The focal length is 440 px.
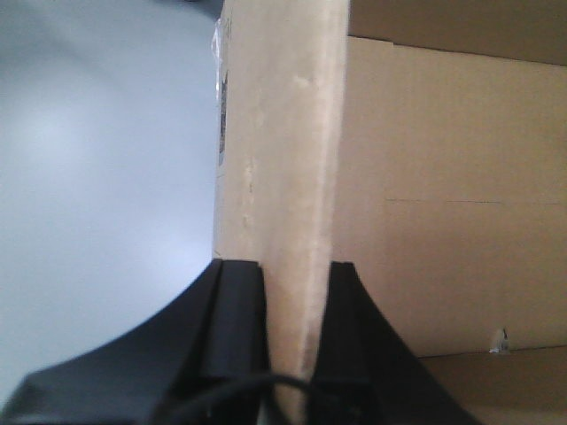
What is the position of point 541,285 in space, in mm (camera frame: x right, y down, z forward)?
(227, 78, 369)

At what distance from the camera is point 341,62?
0.284 feet

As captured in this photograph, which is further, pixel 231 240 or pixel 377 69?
pixel 377 69

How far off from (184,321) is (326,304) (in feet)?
0.093

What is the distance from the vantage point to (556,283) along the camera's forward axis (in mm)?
374

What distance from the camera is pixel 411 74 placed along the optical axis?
36.0 centimetres

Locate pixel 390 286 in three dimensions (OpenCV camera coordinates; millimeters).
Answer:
(91, 72, 338)

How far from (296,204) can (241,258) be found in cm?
5.4

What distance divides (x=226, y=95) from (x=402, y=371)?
212 millimetres

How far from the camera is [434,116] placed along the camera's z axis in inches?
14.28

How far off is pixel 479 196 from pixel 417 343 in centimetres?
13.3

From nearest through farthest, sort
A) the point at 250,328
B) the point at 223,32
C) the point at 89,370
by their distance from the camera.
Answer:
the point at 89,370 → the point at 250,328 → the point at 223,32

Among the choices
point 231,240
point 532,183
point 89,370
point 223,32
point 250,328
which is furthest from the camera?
point 532,183

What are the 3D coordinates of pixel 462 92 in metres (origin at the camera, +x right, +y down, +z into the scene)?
(0.160, -0.085, 0.372)

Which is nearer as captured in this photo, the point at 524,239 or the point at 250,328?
the point at 250,328

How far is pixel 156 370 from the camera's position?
0.211 ft

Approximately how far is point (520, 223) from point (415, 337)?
0.136 m

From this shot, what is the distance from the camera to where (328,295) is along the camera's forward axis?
0.308 ft

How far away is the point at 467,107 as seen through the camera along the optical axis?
37.2cm

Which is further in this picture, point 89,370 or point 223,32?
point 223,32

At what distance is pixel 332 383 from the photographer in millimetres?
69

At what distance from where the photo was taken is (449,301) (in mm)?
347
